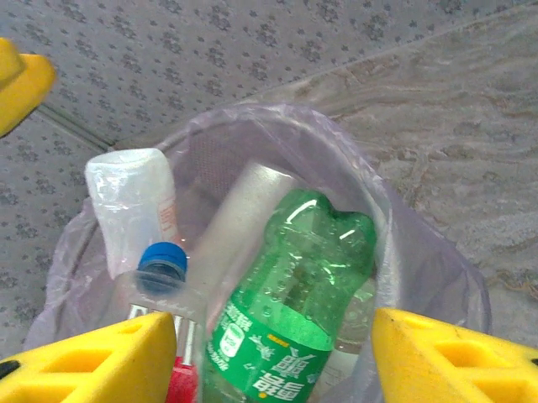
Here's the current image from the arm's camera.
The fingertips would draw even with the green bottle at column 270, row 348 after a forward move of 0.037 meters.
